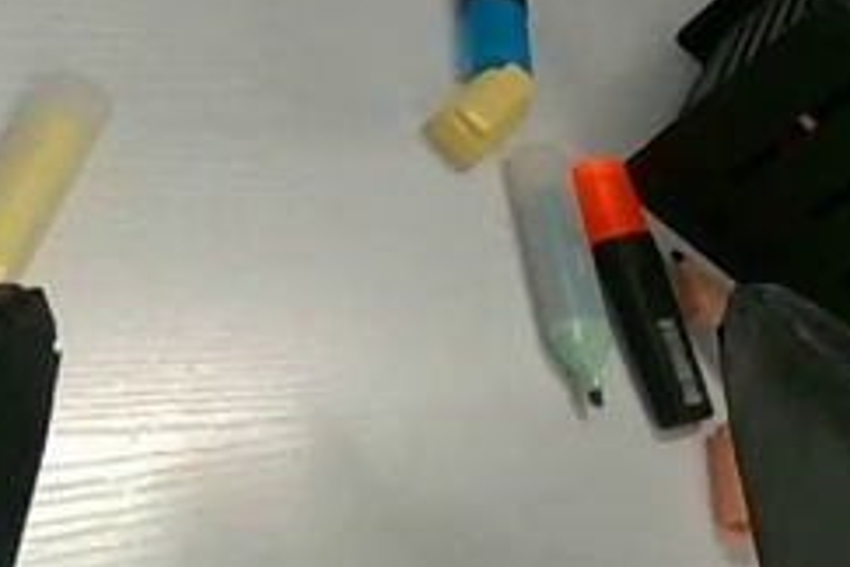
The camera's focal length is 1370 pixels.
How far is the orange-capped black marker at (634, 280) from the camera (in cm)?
51.6
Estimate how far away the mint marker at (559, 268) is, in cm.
51.5
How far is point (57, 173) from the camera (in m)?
0.411
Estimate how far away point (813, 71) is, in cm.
48.0
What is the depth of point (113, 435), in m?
0.389
